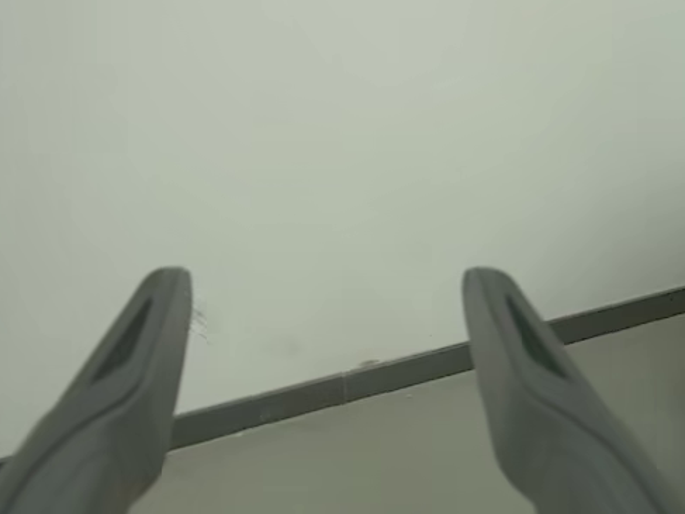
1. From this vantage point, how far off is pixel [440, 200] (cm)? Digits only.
81.5
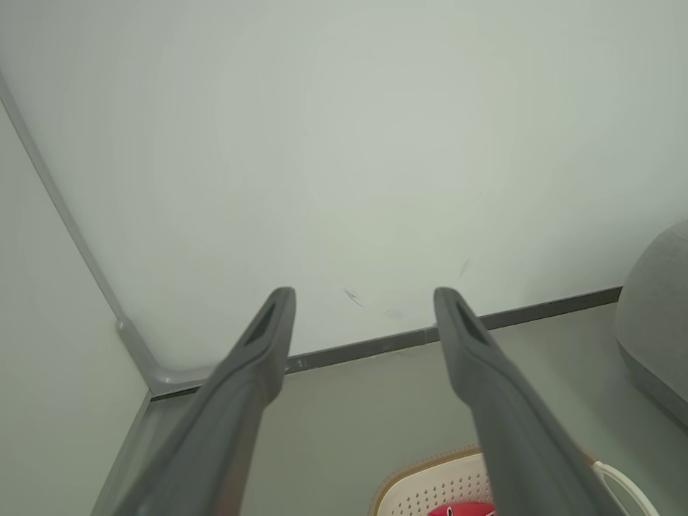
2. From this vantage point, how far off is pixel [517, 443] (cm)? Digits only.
5.6
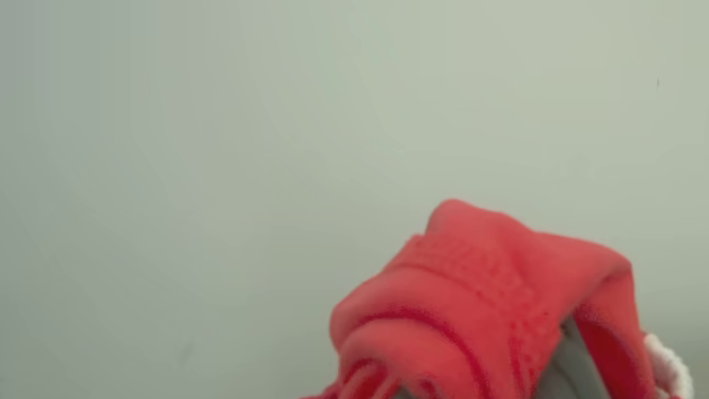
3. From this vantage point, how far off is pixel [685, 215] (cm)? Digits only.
62.8
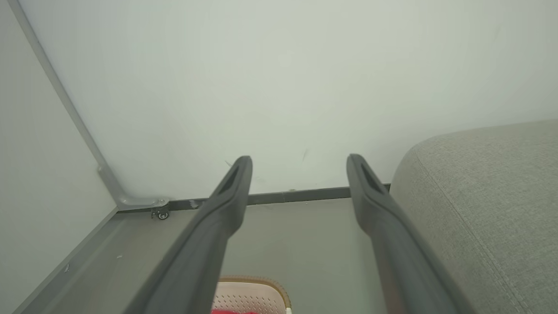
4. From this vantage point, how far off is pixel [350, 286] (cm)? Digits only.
58.3
